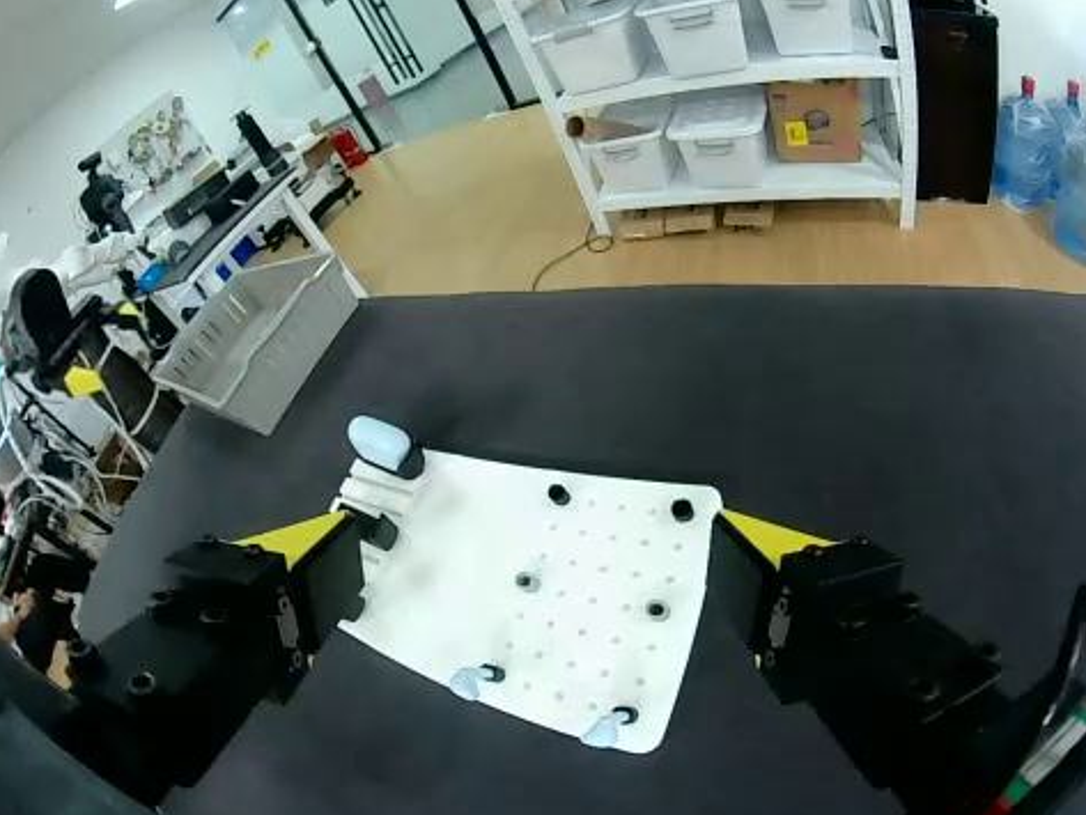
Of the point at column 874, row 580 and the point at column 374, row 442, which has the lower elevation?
point at column 374, row 442
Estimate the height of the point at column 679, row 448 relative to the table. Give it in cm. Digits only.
0.0
